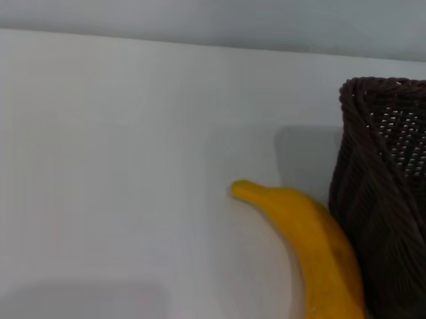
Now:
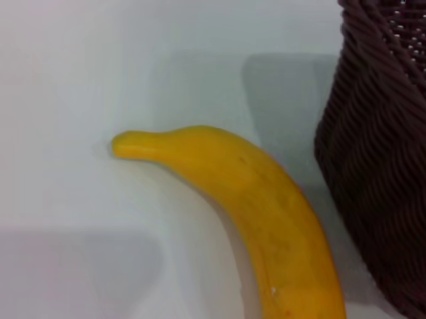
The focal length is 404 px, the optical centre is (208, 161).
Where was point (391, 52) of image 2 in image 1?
[370, 136]
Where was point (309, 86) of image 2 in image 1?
[328, 152]
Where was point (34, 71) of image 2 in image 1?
[123, 139]
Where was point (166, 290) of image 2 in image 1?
[206, 299]
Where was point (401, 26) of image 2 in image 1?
[395, 111]
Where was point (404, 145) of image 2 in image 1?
[379, 202]
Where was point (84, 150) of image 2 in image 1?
[154, 195]
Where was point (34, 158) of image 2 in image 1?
[121, 200]
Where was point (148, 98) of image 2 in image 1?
[200, 159]
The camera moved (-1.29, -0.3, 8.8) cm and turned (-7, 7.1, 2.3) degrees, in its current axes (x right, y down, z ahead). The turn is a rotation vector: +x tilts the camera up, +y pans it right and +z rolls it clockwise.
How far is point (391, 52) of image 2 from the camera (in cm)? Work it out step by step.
Match in image 1: (370, 136)
Lens distortion: small
Corrected for the turn = (370, 136) rotated by (7, -7.1, -2.3) degrees = (314, 82)
Parallax in x = 314 - 391 = -77 px
Pixels from centre = 314 - 208 = 106 px
Depth = (focal length * move right - pixels from centre * move ahead) / parallax = (404 * (-1.29) - 106 * 8.8) / (-77) = (-521.16 - 932.8) / (-77) = -1453.96 / (-77) = 18.9 cm
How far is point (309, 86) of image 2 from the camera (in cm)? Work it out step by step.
Match in image 1: (328, 152)
Lens distortion: small
Corrected for the turn = (328, 152) rotated by (7, -7.1, -2.3) degrees = (275, 99)
Parallax in x = 275 - 309 = -34 px
Pixels from centre = 275 - 208 = 67 px
Depth = (focal length * move right - pixels from centre * move ahead) / parallax = (404 * (-1.29) - 67 * 8.8) / (-34) = (-521.16 - 589.6) / (-34) = -1110.76 / (-34) = 32.7 cm
